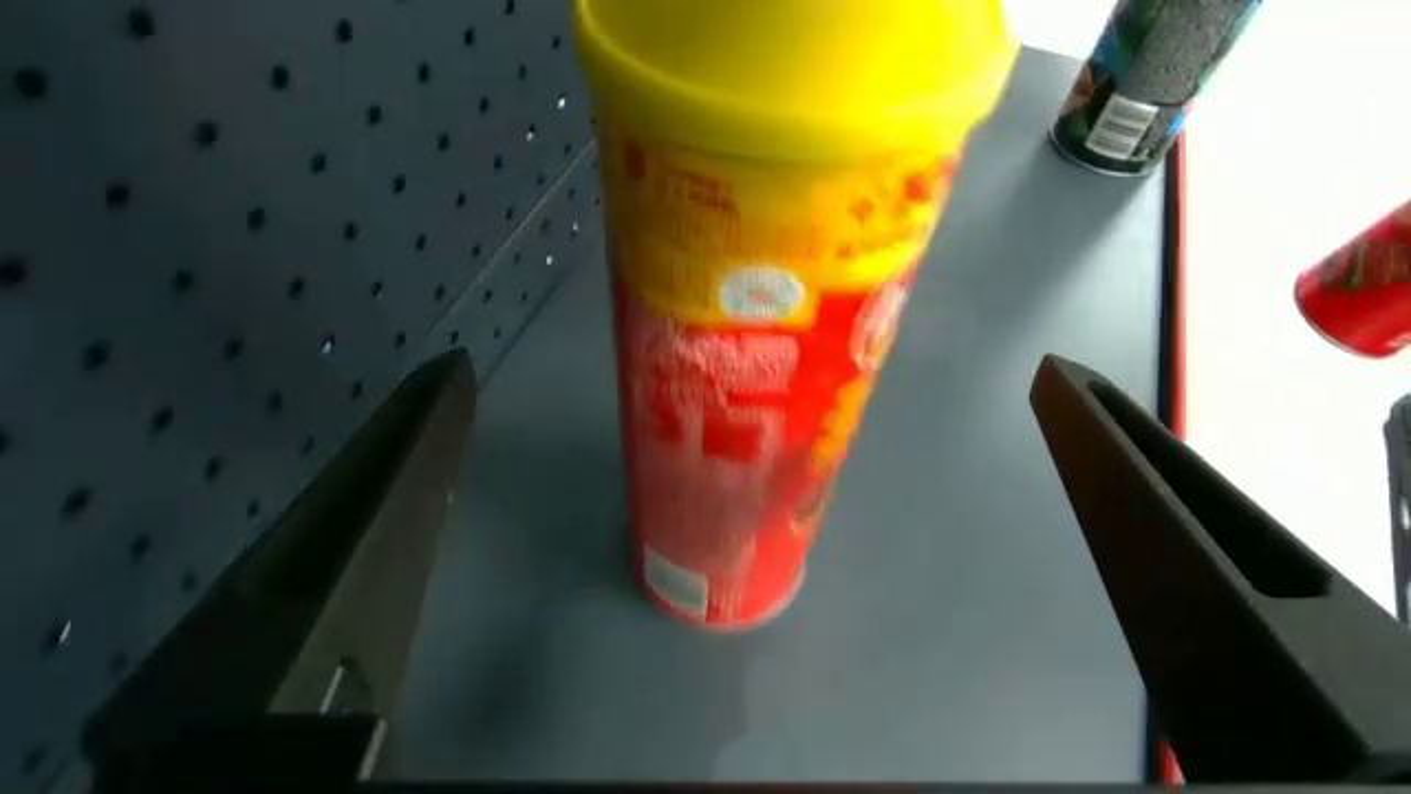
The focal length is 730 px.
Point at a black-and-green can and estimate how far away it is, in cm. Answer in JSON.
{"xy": [1169, 36], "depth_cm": 36.2}
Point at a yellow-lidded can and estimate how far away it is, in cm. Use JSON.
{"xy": [790, 109], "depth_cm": 9.7}
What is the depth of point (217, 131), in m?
0.170
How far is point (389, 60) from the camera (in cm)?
21.2
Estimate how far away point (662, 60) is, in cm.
10.1
